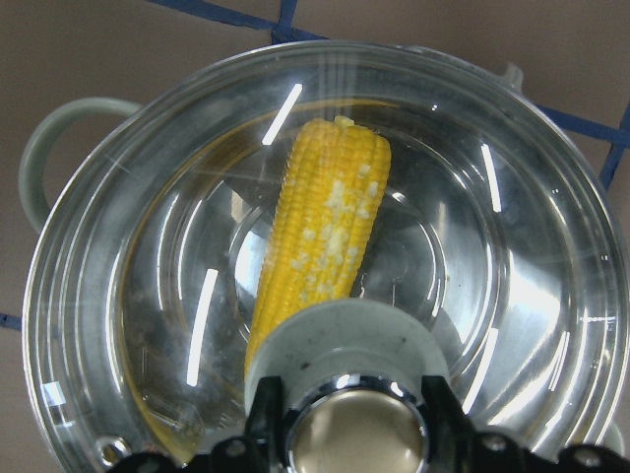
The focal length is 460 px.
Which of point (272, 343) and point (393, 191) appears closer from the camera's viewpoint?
point (272, 343)

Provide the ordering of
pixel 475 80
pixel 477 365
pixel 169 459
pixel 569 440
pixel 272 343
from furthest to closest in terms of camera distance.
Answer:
pixel 477 365
pixel 569 440
pixel 475 80
pixel 272 343
pixel 169 459

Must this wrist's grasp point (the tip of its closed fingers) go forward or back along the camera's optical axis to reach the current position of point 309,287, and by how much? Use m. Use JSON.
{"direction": "forward", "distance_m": 0.070}

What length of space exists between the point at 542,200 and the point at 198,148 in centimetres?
15.1

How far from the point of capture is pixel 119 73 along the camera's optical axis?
0.955 feet

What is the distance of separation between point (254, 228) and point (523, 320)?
0.159 meters

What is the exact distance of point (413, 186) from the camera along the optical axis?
0.267 meters

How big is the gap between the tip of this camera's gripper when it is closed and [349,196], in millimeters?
99

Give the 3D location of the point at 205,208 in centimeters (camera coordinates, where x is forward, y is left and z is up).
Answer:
(25.5, 6.2, 1.6)

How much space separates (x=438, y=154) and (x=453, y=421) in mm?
145

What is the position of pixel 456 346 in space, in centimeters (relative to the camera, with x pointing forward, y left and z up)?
(28.3, -8.6, -6.8)

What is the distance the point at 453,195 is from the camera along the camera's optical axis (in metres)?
0.252

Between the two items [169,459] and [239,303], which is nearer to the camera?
[169,459]

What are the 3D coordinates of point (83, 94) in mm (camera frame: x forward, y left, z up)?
(293, 150, 91)

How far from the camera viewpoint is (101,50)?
0.945ft

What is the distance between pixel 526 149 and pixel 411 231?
0.103 meters

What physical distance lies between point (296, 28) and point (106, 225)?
17.7cm

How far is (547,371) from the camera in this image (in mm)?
217

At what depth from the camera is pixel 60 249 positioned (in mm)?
186

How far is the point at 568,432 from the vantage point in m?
0.210

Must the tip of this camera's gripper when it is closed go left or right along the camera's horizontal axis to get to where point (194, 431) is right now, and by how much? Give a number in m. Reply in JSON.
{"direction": "left", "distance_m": 0.074}

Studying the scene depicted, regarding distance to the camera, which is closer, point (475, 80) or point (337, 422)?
point (337, 422)

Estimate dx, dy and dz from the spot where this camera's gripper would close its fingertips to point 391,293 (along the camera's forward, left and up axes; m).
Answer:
(0.133, -0.036, 0.021)

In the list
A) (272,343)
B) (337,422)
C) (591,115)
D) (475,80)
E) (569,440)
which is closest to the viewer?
(337,422)

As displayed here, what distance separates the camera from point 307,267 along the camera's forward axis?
22.9 centimetres

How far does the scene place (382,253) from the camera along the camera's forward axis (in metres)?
0.291

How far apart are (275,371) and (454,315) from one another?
16.9 centimetres
